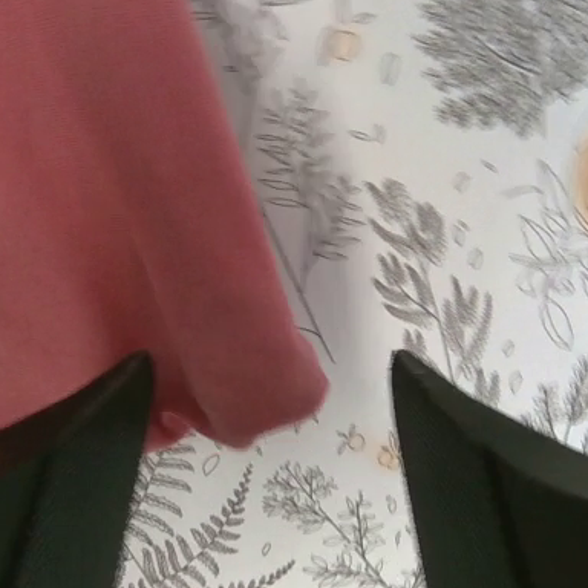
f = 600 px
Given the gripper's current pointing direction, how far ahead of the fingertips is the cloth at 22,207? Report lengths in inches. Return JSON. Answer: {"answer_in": 1.0}
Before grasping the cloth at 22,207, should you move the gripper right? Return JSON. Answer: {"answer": false}
